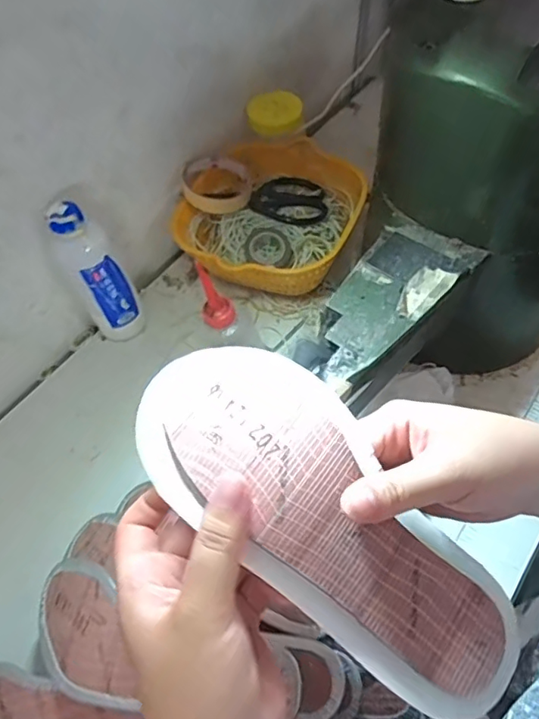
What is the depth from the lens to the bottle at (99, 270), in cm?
59.2
